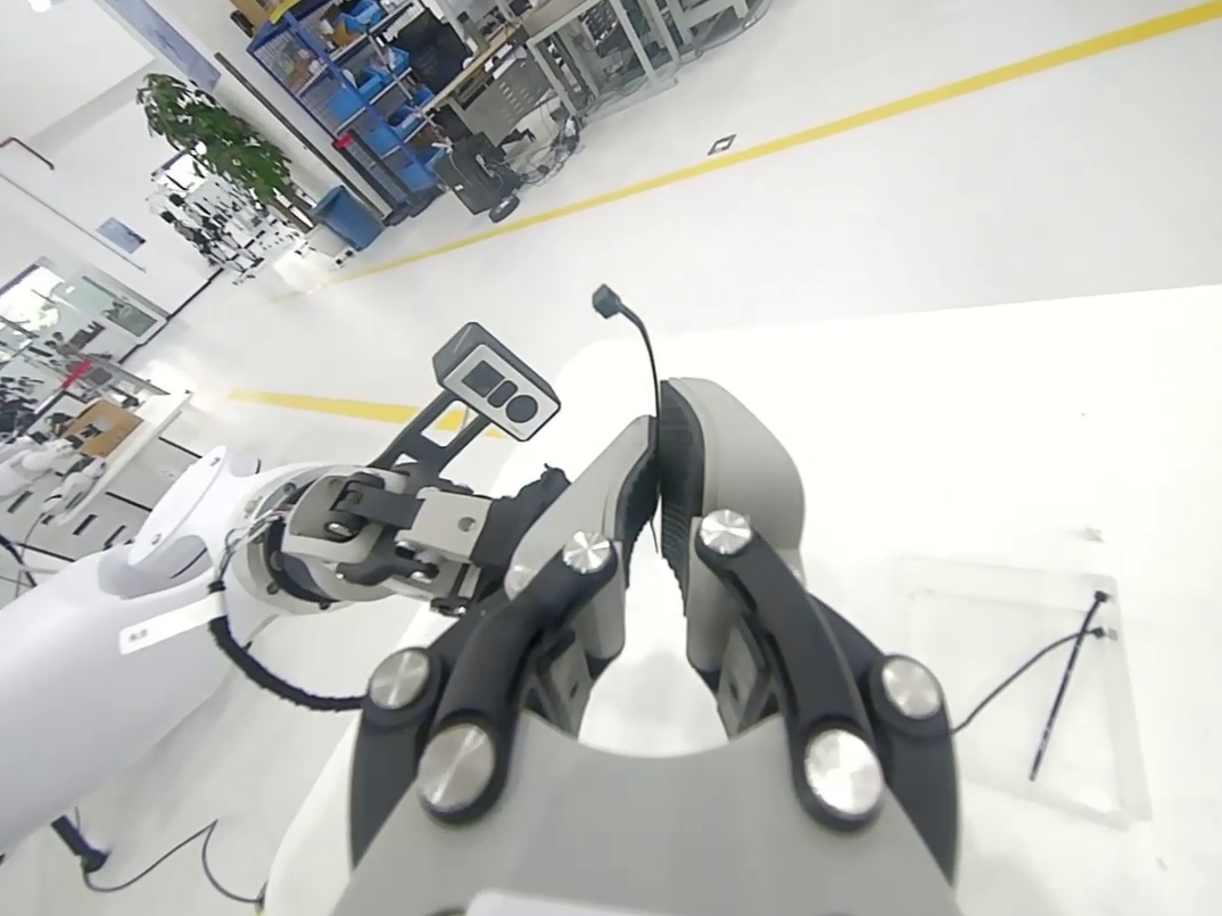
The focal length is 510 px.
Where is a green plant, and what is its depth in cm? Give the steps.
Location: (183, 113)
Opposite edges: (204, 165), (237, 116)
Span in the image = √((237 - 204)² + (165 - 116)²) = 59 px
Real span ≈ 52.3 cm
Depth = focal length × real span / span in the image = 510 × 52.3 / 59 = 452.1 cm
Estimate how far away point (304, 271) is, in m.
5.337
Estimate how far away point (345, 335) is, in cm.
371.9
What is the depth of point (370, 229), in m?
5.013
